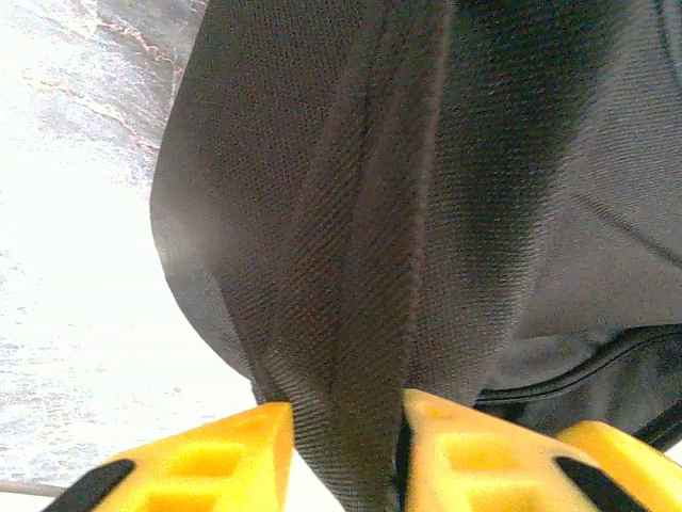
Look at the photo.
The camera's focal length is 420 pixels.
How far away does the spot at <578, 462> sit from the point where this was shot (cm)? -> 6.1
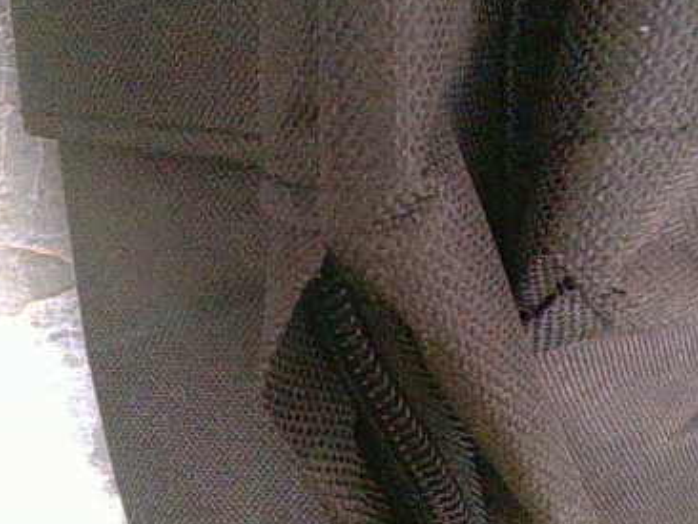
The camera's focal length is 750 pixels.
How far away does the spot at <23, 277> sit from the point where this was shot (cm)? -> 17.2
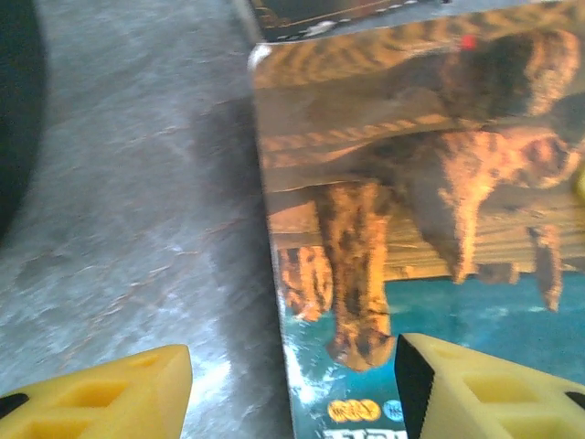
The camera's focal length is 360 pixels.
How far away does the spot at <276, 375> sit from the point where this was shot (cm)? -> 20.1
